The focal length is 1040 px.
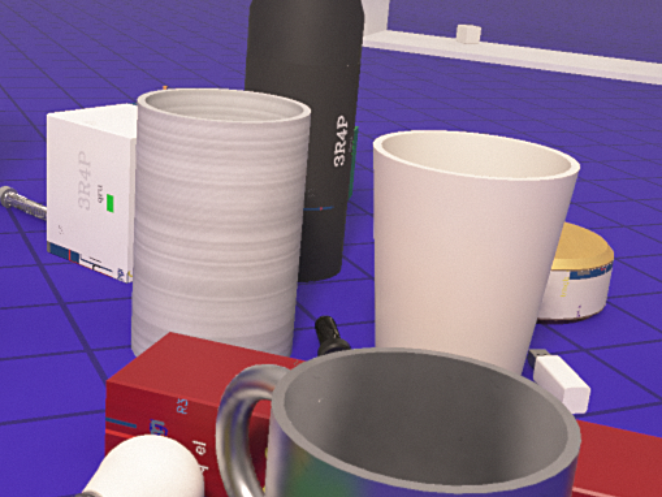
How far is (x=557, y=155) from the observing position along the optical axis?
40.4 centimetres

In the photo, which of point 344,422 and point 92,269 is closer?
point 344,422

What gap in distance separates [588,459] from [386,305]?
10.3 cm

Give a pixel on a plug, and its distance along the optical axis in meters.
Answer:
(559, 380), 0.433 meters

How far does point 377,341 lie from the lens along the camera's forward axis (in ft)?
1.340

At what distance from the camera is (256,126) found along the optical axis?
1.318 ft

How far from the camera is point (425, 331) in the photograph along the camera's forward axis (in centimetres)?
38.3

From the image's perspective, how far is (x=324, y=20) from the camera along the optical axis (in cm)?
51.0

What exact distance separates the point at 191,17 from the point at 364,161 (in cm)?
95.0

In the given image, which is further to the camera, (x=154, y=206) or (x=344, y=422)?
(x=154, y=206)

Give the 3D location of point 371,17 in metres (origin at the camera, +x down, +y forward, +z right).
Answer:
(-0.350, 1.580, 0.061)

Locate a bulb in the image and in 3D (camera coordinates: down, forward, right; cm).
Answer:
(143,488), at (7.0, 30.1, -5.4)

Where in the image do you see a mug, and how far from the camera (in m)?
(403,439), 0.289 m

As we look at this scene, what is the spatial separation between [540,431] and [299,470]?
7.0 cm

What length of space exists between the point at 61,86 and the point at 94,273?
53.6 cm

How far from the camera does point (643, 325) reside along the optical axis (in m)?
0.535

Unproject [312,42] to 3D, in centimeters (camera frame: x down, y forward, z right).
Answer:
(-10.2, 51.2, -0.9)

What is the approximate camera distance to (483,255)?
0.367 meters

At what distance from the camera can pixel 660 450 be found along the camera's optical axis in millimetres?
331
